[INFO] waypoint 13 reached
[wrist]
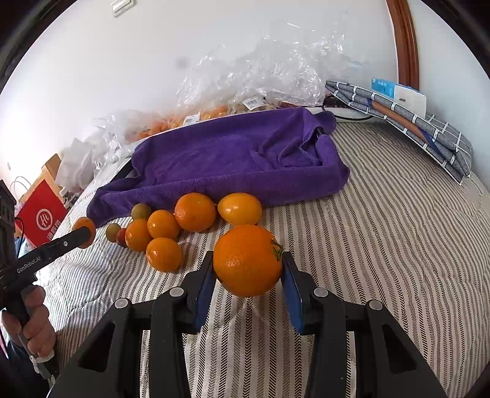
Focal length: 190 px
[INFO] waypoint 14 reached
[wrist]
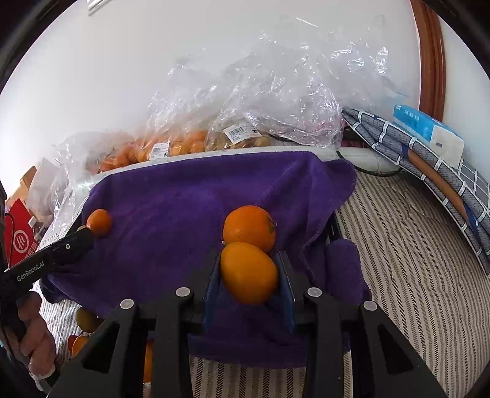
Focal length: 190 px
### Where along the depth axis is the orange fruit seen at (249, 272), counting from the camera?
10 centimeters.

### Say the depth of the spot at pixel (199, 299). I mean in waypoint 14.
7 centimeters.

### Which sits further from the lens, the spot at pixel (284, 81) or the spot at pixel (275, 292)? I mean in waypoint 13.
The spot at pixel (284, 81).

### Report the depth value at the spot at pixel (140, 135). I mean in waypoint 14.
37 centimeters.

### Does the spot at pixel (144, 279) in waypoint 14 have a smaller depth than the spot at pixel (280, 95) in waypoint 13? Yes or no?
Yes.

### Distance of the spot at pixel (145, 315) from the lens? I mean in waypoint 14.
6 centimeters.

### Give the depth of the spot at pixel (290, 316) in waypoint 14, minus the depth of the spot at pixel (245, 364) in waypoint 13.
-2 centimeters.

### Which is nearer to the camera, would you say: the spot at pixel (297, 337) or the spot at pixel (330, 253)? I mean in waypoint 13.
The spot at pixel (297, 337).

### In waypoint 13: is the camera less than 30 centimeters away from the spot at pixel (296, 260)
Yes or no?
Yes.

